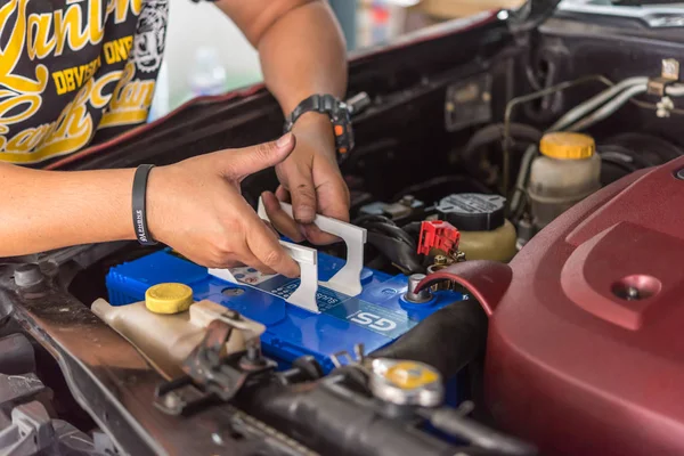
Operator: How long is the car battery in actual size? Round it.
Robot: 11 inches
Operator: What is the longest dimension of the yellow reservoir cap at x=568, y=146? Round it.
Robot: 2 inches
